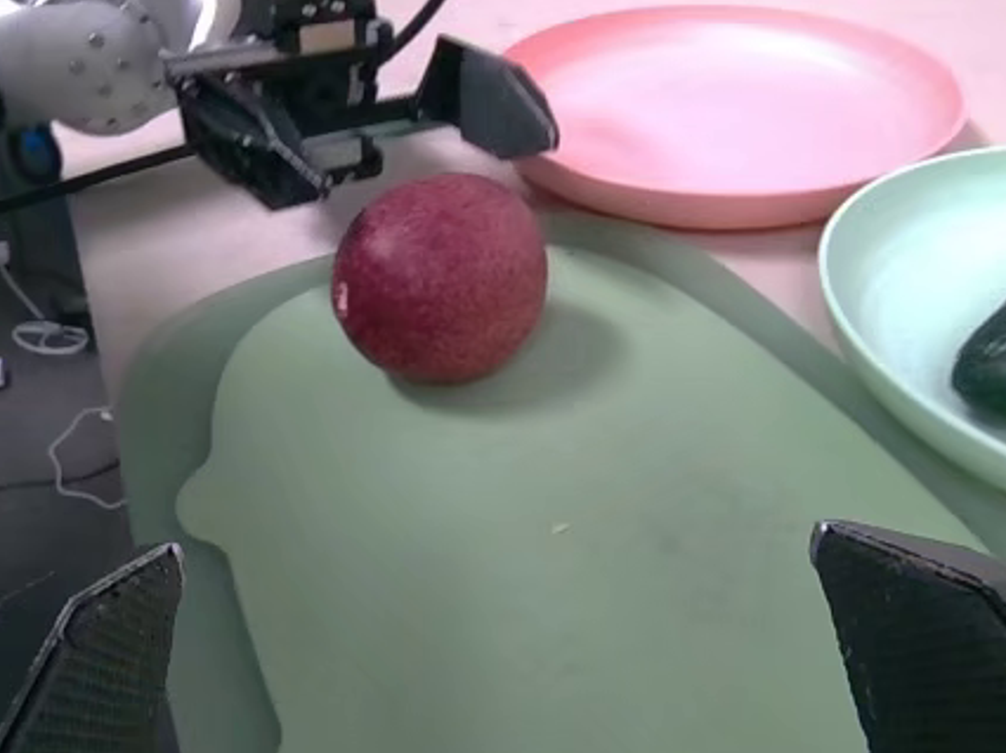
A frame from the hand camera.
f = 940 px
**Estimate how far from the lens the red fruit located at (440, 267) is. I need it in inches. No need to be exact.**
10in

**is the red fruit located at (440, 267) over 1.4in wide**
Yes

